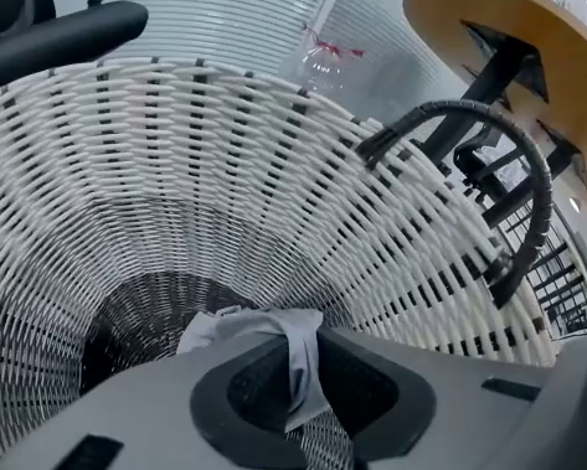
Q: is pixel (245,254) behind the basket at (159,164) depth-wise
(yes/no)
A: yes
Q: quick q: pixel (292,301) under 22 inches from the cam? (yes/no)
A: yes
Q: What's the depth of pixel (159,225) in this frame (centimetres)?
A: 21 centimetres
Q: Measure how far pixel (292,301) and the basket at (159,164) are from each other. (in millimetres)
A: 217 millimetres
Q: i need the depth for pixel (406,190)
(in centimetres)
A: 11 centimetres
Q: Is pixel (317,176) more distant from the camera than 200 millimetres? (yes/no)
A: no
